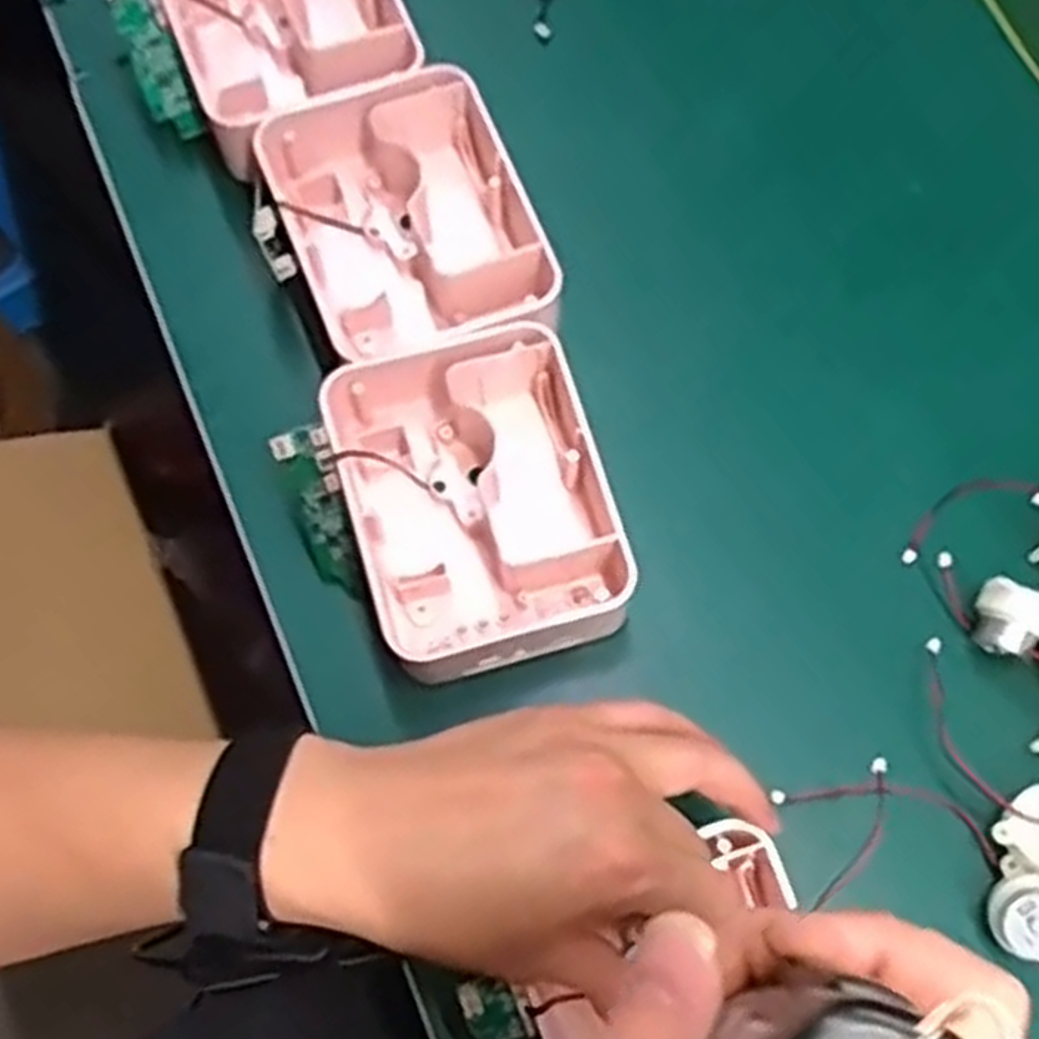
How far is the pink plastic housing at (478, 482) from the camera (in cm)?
47.1
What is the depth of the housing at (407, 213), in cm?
50.8
